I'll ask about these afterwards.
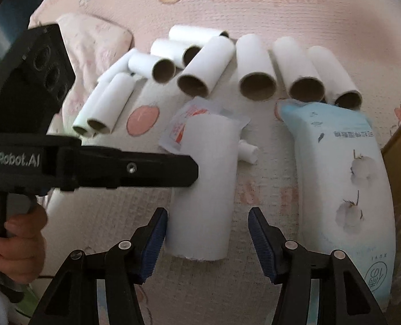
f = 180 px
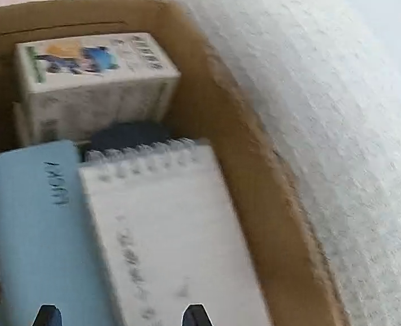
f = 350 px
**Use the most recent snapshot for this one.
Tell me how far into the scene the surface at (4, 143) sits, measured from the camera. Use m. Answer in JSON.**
{"value_m": 0.250}

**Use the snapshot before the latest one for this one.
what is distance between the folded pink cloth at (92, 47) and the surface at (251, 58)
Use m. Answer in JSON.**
{"value_m": 0.341}

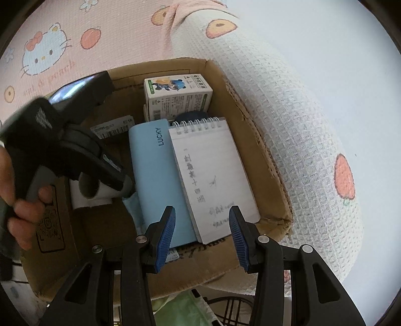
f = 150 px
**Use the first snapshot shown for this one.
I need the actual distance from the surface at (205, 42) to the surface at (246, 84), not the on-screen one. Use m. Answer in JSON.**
{"value_m": 0.116}

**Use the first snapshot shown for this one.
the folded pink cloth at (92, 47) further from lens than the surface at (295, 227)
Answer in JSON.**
{"value": true}

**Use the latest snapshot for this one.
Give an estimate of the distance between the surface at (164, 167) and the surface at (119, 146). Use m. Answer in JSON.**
{"value_m": 0.143}

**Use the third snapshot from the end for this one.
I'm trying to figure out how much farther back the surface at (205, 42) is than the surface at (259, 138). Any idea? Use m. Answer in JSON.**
{"value_m": 0.070}

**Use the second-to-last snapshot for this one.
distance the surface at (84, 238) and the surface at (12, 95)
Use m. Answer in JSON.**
{"value_m": 0.123}

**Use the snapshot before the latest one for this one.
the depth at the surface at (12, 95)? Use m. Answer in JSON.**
{"value_m": 0.223}

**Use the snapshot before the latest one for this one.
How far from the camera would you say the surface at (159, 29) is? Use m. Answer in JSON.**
{"value_m": 0.249}

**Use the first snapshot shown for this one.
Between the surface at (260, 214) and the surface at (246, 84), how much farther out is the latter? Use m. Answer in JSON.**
{"value_m": 0.066}

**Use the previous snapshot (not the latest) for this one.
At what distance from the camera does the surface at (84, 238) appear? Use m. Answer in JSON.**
{"value_m": 0.187}

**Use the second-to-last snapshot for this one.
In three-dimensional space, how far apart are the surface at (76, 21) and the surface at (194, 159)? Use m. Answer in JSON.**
{"value_m": 0.121}

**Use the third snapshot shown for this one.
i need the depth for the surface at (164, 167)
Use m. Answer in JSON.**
{"value_m": 0.175}

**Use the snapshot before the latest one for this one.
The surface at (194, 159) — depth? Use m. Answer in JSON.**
{"value_m": 0.220}

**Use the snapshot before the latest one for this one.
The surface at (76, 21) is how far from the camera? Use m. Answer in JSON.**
{"value_m": 0.211}

